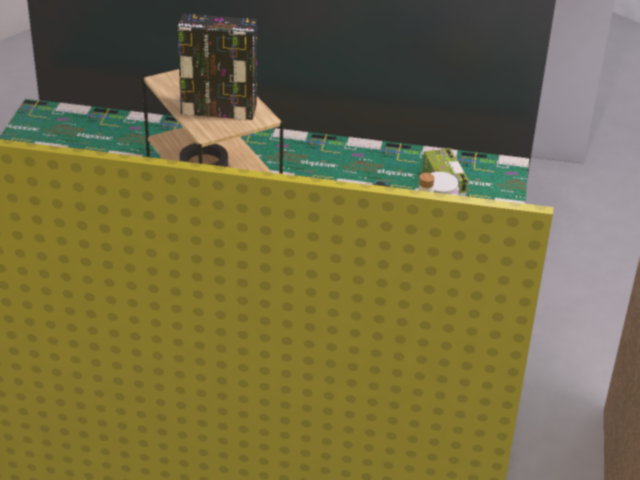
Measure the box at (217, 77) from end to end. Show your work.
True span ≈ 21.2 cm
Opposite edges: (217, 16), (217, 116)
Span in the image = 116 - 16 = 100 px
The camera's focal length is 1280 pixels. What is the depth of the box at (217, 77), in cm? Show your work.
Depth = focal length × true span / span in the image = 1280 × 21.2 / 100 = 271.4 cm
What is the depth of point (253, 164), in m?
2.822
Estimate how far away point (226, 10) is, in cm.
318.8
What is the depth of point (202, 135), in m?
2.628
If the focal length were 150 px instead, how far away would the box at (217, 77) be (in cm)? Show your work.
Depth = focal length × true span / span in the image = 150 × 21.2 / 100 = 31.8 cm
